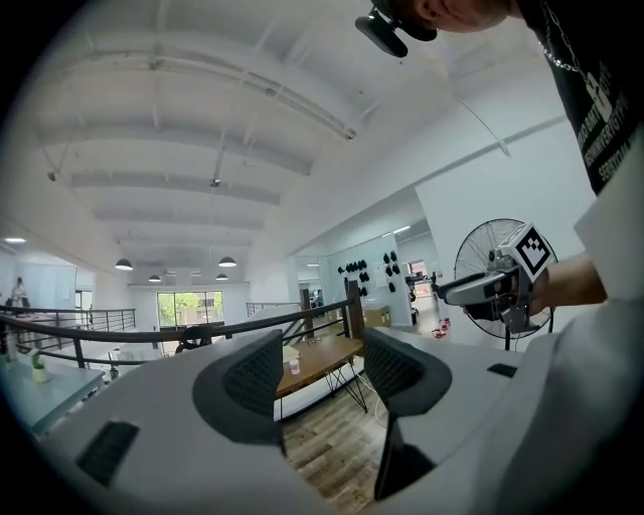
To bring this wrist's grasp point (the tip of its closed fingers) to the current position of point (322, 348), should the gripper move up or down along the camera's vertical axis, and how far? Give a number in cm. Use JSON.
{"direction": "down", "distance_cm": 70.1}

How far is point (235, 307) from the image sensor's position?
5.85m

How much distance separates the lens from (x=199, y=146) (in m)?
1.60

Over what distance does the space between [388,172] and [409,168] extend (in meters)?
0.26

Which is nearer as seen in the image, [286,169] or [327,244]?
[286,169]

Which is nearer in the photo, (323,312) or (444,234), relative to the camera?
(444,234)

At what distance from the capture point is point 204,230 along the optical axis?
4.12 m

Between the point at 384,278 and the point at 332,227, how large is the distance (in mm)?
2191

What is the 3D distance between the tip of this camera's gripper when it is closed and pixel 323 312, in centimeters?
173.1

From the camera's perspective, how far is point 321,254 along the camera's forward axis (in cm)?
518.1

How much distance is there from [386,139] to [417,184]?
77.4 centimetres

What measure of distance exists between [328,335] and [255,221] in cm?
444.6

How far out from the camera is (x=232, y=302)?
5.83 m

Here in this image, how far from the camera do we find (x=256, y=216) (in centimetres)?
442.1

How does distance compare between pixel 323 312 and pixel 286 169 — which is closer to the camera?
pixel 323 312

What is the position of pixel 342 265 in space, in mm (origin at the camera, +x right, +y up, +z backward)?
(615, -261, -4790)

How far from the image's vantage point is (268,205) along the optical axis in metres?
3.98

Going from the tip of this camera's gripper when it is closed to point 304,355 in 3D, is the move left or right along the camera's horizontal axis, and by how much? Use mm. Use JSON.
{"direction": "left", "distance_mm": 152}

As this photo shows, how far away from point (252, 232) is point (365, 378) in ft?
17.37

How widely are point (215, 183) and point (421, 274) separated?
745.4 centimetres

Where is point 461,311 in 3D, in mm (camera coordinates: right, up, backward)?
(1248, -494, -1054)

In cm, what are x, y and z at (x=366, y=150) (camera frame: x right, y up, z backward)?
(61.3, 150.3, -184.7)

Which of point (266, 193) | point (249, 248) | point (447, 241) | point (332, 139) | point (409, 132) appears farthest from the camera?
point (249, 248)

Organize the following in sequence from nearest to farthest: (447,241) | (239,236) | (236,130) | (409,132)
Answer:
1. (447,241)
2. (409,132)
3. (236,130)
4. (239,236)

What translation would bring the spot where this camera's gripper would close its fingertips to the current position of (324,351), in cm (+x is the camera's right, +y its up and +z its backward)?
(0.2, -68.6, -96.4)

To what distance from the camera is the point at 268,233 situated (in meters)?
4.55

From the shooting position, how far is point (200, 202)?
308.0 centimetres
